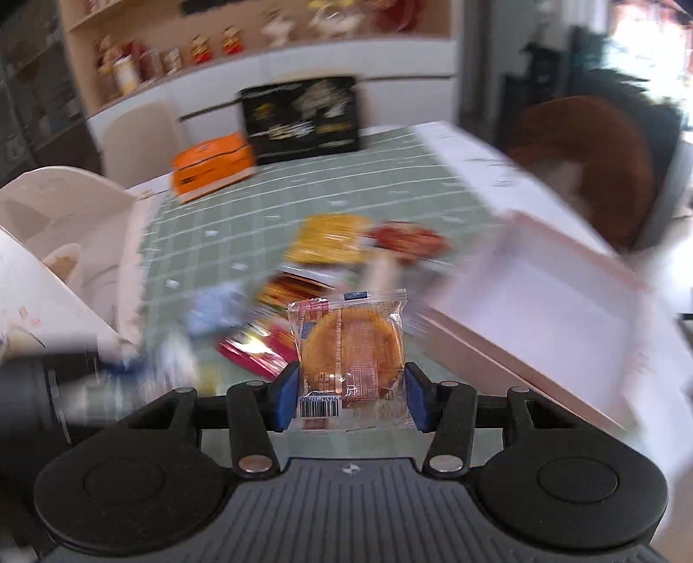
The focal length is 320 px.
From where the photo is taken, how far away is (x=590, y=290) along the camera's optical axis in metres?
0.32

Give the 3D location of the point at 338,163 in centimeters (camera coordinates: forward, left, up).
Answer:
(57.7, 2.5, 24.5)

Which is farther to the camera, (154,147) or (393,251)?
(154,147)

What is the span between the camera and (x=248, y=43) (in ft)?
3.60

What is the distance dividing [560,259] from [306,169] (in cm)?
45.3

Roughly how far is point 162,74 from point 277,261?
135.9 centimetres

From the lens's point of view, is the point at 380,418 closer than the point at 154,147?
Yes

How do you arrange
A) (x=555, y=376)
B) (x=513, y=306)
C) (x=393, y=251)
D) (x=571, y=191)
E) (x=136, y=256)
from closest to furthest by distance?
(x=555, y=376) < (x=513, y=306) < (x=393, y=251) < (x=136, y=256) < (x=571, y=191)

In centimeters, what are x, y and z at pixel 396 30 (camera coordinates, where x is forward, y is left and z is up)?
(119.8, -22.1, 130.1)

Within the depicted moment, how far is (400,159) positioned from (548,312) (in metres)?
0.40

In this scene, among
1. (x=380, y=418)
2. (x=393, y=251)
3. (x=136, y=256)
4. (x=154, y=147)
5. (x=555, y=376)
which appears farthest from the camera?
(x=154, y=147)

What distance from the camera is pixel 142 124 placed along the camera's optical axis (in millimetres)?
976

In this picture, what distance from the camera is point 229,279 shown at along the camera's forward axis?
391 millimetres

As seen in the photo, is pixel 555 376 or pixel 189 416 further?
pixel 555 376

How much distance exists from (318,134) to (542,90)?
6.564ft

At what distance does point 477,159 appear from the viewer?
566mm

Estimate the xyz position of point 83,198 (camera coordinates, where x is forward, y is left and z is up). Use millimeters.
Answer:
(463, 542, 191)

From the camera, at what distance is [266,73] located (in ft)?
3.44

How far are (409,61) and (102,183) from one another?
1.27 m

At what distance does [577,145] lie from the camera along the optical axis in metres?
0.73

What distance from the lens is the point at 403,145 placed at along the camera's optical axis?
0.61 meters

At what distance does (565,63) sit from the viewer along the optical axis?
1.39m

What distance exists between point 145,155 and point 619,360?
1510mm
